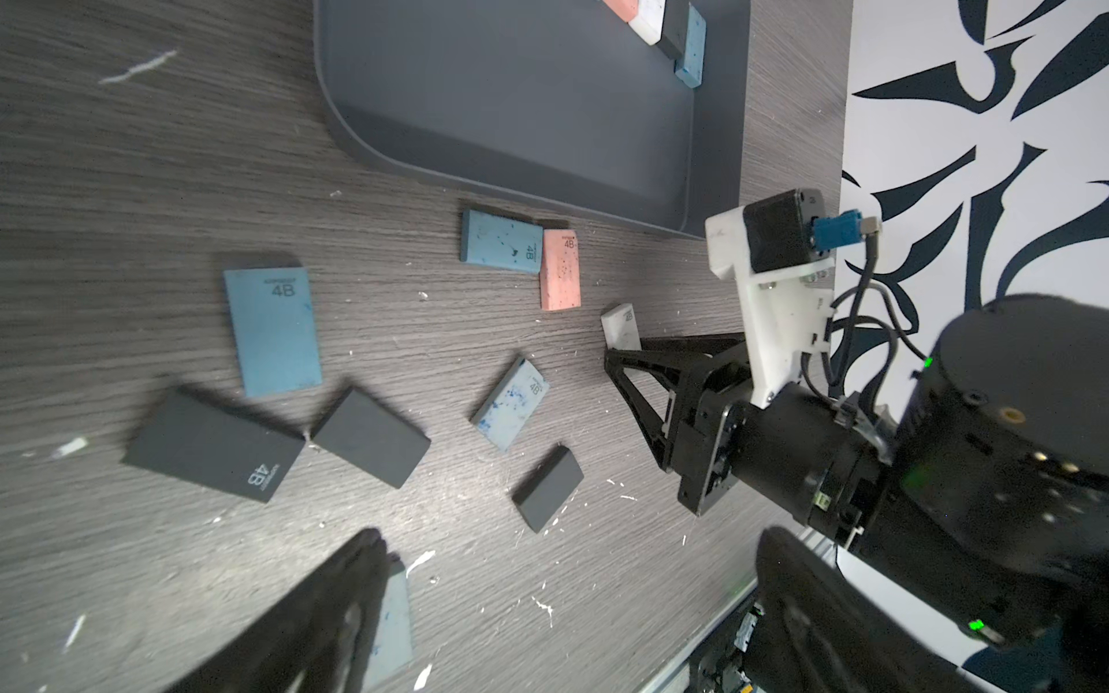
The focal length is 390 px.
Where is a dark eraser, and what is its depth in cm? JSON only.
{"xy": [360, 431], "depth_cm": 16.7}
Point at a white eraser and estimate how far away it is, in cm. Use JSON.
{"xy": [618, 321], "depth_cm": 27.1}
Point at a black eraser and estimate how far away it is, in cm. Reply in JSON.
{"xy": [198, 443], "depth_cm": 13.4}
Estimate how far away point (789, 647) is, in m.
0.082
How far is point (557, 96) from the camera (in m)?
0.226
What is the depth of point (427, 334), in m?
0.191
